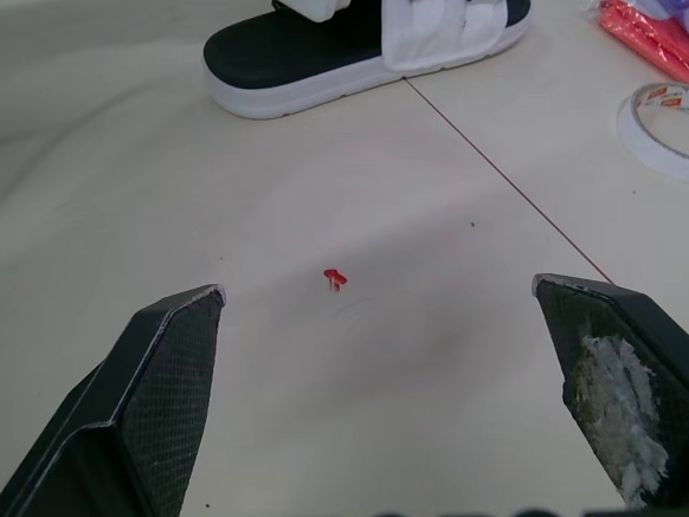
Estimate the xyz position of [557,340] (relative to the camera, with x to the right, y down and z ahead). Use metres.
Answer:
(0.044, 0.017, 0.094)

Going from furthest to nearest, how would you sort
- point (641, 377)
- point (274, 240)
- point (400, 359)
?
1. point (274, 240)
2. point (400, 359)
3. point (641, 377)

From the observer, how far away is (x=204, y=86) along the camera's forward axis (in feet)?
1.025

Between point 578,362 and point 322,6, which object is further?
point 322,6

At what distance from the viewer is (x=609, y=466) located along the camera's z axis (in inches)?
2.92

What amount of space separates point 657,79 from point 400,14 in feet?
0.680

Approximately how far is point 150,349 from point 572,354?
75mm

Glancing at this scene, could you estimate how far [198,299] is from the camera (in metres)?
0.089

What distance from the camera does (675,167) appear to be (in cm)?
29.7

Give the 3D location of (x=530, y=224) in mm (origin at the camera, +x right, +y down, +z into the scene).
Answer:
(108, -20, 266)

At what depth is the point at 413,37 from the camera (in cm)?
32.3

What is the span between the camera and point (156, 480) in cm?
6.7

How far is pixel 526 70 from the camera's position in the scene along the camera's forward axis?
344 mm

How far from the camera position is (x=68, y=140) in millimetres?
281

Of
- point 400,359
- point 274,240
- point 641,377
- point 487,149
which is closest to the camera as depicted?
point 641,377

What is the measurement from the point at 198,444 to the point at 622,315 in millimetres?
76

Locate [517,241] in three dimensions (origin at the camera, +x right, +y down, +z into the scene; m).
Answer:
(0.097, -0.009, 0.258)

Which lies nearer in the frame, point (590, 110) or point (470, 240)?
point (470, 240)

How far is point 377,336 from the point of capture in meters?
0.217

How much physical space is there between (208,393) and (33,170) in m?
0.246

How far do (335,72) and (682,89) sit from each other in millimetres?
252

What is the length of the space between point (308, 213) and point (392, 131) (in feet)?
0.282

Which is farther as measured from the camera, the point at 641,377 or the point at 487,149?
the point at 487,149
